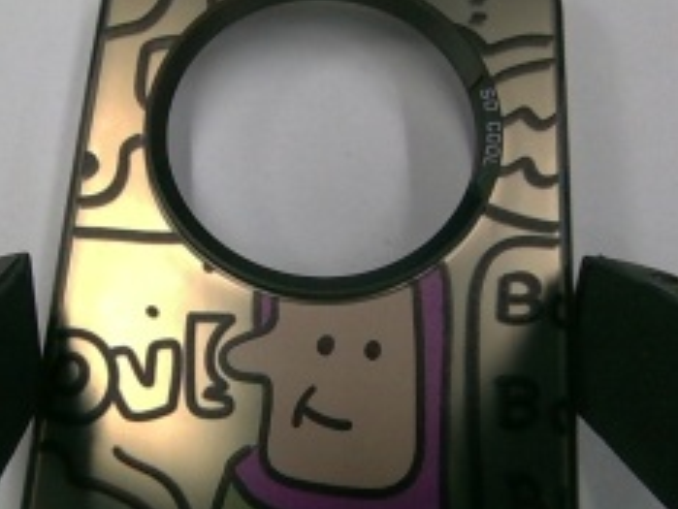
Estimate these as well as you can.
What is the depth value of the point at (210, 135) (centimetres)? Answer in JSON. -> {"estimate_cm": 11.4}
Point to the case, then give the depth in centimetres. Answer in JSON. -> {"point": [318, 292], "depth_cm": 9.7}
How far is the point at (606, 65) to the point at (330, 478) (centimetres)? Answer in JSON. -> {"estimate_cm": 9.0}
